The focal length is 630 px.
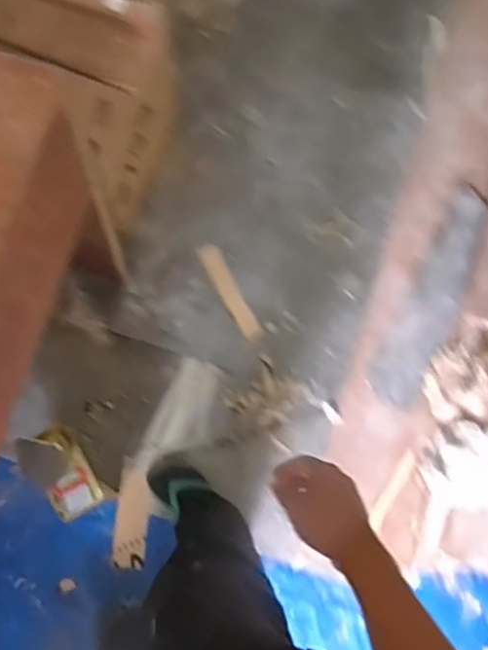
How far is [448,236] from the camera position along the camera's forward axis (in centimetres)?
155.5

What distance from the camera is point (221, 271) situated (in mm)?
1521

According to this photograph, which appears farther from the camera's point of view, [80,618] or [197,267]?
[197,267]

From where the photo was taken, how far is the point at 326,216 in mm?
1605

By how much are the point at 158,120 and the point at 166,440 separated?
0.729 meters

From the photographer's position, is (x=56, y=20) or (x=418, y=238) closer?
(x=56, y=20)

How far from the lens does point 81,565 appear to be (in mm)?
1351

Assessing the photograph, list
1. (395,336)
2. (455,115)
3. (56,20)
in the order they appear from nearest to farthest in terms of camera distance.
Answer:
(56,20) < (395,336) < (455,115)

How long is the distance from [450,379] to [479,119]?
0.693 metres

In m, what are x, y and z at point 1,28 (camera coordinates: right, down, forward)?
(-0.372, -0.455, 0.961)

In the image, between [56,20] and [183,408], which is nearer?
[56,20]

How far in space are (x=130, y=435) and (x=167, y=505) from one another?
0.177 m

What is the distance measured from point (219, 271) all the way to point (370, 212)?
0.419m

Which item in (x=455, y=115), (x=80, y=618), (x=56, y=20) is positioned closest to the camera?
(x=56, y=20)

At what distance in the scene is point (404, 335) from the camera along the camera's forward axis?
149.8cm

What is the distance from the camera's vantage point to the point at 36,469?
3.792 feet

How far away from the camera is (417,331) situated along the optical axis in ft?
4.908

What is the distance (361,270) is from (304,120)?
0.441m

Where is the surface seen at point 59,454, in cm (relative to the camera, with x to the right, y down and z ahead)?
(-33.7, 23.8, 115.0)

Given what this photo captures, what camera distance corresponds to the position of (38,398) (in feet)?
4.599

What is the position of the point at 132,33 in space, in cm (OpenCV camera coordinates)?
(-16.4, -43.0, 92.7)

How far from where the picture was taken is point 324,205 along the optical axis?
63.56 inches

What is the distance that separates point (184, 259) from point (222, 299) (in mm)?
134
